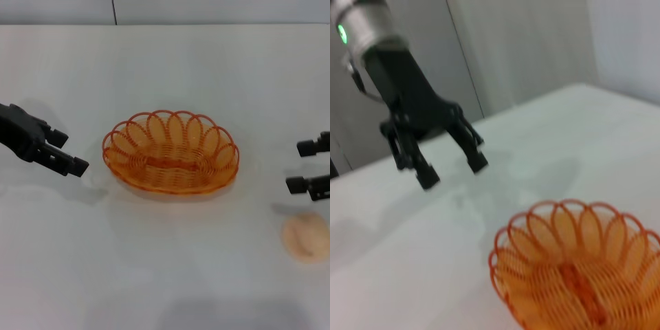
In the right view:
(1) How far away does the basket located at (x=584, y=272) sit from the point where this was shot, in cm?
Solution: The camera is 37.0 centimetres from the basket located at (x=584, y=272).
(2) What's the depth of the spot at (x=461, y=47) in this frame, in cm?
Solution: Estimated at 211.5 centimetres.
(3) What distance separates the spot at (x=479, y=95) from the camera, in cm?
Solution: It's roughly 220.4 centimetres from the lens.
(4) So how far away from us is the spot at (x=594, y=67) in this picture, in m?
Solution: Estimated at 0.892 metres.
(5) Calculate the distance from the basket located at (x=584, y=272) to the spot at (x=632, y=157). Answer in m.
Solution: Somewhere around 0.267 metres.
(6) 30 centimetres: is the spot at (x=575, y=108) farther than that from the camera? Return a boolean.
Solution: true
